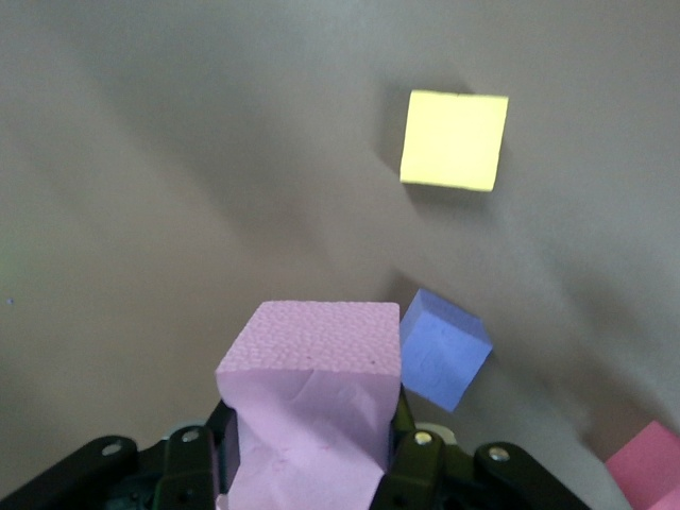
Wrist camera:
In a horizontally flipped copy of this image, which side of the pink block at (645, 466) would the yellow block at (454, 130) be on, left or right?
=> right
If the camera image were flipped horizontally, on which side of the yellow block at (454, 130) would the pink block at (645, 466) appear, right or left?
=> left
